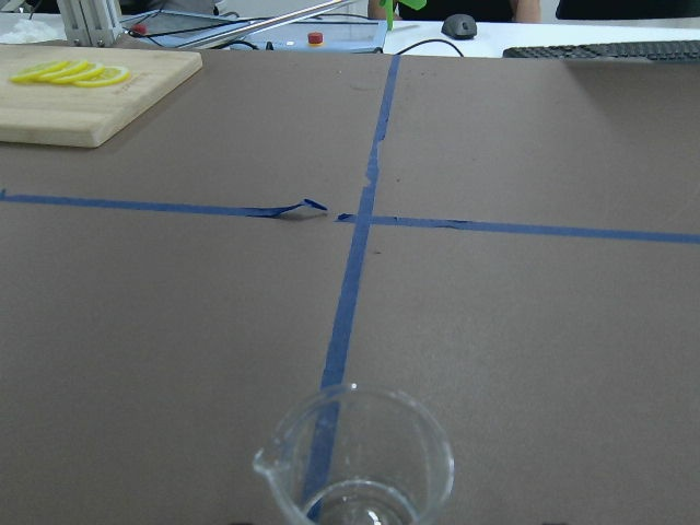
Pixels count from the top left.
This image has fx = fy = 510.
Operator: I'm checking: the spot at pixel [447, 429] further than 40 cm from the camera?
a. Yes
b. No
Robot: b.
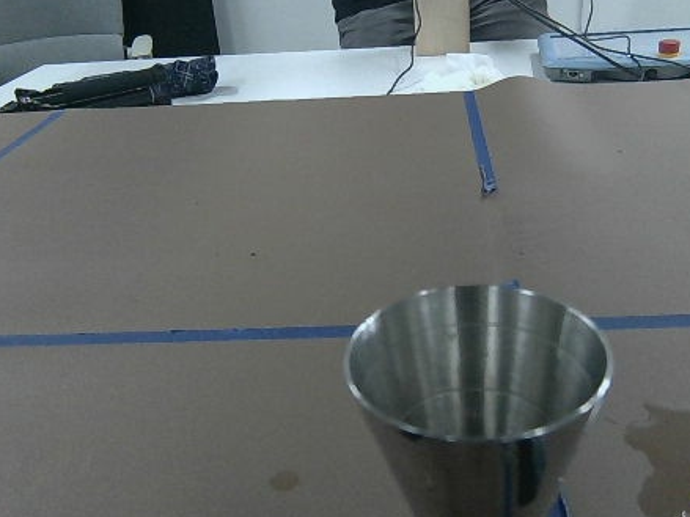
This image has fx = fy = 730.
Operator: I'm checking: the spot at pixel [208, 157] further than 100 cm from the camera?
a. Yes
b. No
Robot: b.
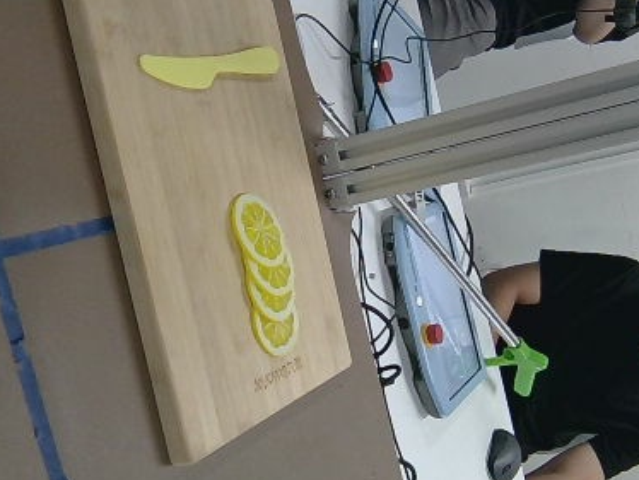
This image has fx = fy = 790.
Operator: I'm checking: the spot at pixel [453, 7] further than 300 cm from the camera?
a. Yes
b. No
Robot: b.
